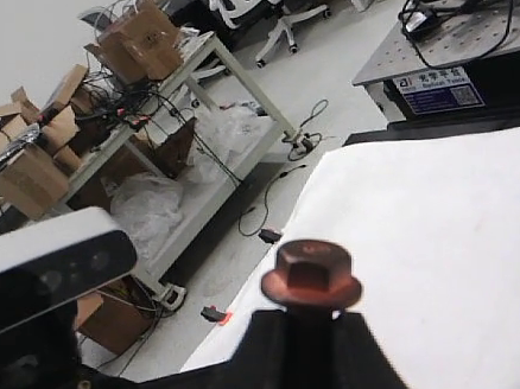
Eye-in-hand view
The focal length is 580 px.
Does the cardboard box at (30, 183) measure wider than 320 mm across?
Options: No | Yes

No

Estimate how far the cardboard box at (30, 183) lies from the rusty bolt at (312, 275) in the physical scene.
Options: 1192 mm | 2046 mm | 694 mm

2046 mm

